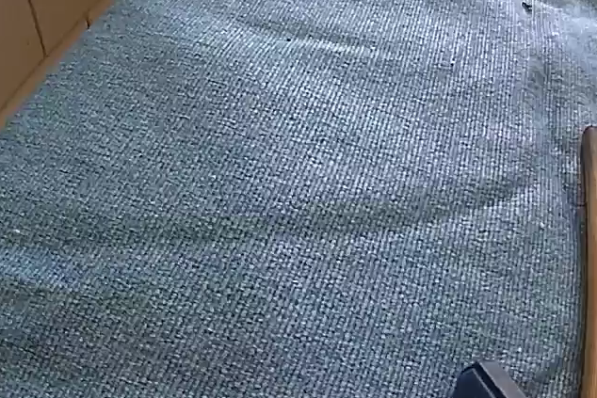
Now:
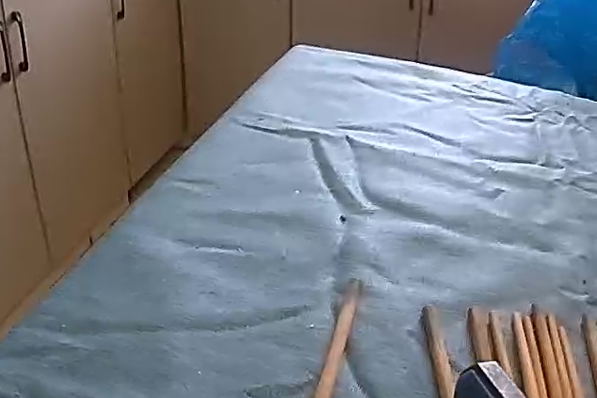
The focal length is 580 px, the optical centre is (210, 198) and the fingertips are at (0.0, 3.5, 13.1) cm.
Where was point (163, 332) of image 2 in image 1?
[250, 245]
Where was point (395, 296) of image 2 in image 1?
out of view
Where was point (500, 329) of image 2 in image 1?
out of view
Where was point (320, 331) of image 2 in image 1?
[556, 240]
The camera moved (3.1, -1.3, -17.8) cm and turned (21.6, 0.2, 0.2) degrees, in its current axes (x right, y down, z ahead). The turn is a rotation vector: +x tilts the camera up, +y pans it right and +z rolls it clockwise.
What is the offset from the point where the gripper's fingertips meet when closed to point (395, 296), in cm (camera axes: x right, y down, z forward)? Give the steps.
In image 1: out of view, so can't triangulate
Depth ~ 31.6 cm
Right of the camera ~ 10.5 cm
Down from the camera ~ 5.6 cm
Offset = (right, down, depth) - fingertips = (10.5, 5.6, 31.6) - (0.0, 3.5, 13.1) = (10.5, 2.1, 18.5) cm
Between the fingers? no
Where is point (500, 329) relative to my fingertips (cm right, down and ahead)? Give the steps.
In image 1: out of view, so can't triangulate
Depth ~ 28.4 cm
Right of the camera ~ 15.9 cm
Down from the camera ~ 7.2 cm
Offset = (right, down, depth) - fingertips = (15.9, 7.2, 28.4) - (0.0, 3.5, 13.1) = (15.9, 3.7, 15.3) cm
Between the fingers? no
